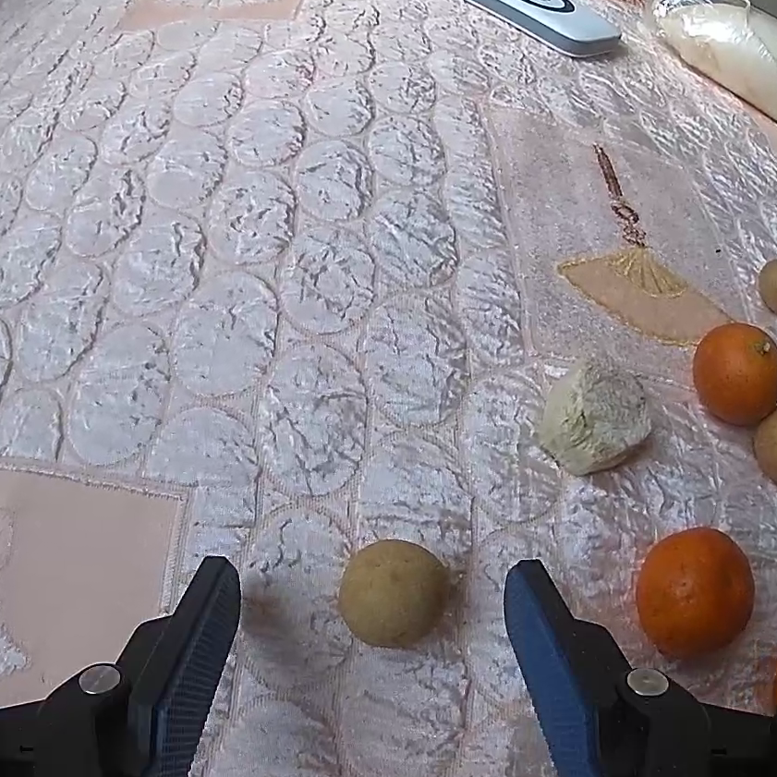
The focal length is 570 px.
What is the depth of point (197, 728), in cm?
8.8
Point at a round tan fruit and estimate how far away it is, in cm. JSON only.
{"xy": [394, 593], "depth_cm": 11.6}
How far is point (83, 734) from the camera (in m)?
0.064
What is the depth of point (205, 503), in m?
0.139
